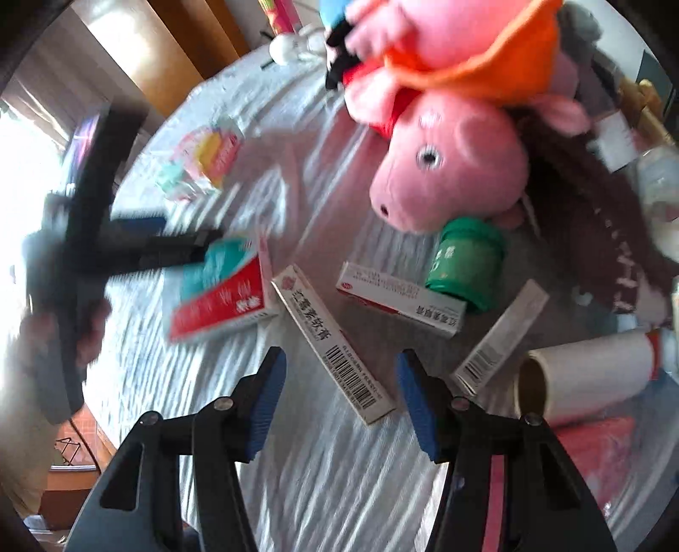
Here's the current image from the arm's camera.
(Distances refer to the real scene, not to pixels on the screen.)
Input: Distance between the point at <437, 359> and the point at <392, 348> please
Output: 2.8 centimeters.
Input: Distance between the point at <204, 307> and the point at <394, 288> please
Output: 11.8 centimeters.
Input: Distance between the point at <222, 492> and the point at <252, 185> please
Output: 23.3 centimeters.
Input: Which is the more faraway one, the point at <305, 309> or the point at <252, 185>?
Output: The point at <252, 185>.
